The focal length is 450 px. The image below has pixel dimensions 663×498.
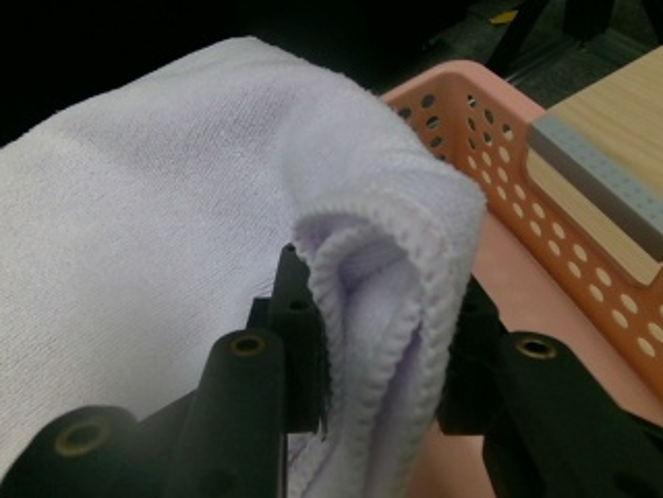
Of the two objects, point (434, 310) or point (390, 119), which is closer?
point (434, 310)

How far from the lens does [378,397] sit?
7.9 cm

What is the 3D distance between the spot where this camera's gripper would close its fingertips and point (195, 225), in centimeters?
7.2

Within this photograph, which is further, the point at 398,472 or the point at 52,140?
the point at 52,140

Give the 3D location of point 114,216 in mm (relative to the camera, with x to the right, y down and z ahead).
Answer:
(-73, -11, 151)

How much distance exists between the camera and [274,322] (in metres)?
0.077

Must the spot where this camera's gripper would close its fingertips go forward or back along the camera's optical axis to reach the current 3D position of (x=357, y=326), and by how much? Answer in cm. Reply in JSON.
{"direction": "back", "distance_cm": 2.9}

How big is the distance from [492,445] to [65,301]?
123 mm

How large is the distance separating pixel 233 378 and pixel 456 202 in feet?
0.160

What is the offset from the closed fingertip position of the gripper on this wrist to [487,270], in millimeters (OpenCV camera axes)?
(83, 6, 149)

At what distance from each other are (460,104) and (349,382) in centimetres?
21.3

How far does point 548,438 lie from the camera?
0.054 metres

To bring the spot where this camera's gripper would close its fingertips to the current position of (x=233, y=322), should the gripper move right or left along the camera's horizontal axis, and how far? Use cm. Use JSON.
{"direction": "left", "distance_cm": 4.0}

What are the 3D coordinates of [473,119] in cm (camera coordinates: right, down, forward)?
(7.9, -7.2, 25.1)

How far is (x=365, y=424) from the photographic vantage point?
0.081m

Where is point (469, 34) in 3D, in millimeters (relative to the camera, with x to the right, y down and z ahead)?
(412, -642, 1346)

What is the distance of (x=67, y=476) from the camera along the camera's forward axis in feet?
0.163

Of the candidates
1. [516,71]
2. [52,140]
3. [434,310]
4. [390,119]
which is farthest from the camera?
[516,71]

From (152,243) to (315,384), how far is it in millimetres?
98

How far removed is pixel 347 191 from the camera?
8.1cm

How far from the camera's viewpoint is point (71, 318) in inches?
5.23

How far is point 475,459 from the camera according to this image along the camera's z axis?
0.706 feet

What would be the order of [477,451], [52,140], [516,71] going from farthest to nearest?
[516,71], [477,451], [52,140]

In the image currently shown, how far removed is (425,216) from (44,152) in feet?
0.464

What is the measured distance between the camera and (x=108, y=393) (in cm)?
13.3

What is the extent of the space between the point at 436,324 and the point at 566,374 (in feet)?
0.064

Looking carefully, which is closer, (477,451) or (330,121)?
(330,121)
